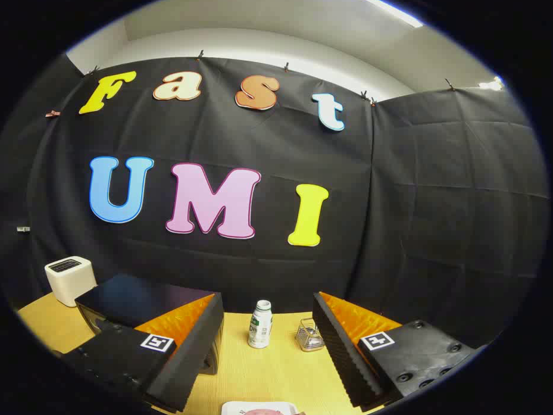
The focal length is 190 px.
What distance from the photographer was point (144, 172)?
640 mm

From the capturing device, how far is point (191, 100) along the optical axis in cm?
68.6

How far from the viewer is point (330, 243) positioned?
87.9cm

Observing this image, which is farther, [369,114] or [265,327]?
[369,114]

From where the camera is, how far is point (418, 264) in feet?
2.190

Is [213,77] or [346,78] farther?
[346,78]

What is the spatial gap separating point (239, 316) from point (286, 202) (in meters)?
0.562

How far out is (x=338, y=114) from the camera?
90.9 cm

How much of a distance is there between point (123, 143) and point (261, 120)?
62.7 centimetres

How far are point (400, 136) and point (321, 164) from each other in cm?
49.6

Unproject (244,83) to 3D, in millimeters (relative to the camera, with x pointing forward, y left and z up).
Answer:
(760, 150, 701)

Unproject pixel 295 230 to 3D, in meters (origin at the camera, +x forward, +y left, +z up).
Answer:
(0.828, -0.082, -0.114)

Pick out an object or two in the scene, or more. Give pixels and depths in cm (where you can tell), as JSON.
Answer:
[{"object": "wooden table", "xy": [253, 373]}, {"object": "black toaster oven", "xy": [125, 297]}, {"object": "white plate", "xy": [236, 408]}, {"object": "white slot toaster", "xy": [69, 280]}, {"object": "little wire basket", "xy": [309, 336]}, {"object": "small white bottle", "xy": [260, 324], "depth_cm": 41.6}]

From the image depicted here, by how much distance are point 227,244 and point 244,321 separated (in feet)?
1.146

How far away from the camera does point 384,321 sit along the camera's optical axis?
8.2 cm

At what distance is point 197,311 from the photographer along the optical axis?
0.106 m

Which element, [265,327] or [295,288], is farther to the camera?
[295,288]

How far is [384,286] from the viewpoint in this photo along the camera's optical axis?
78.3cm
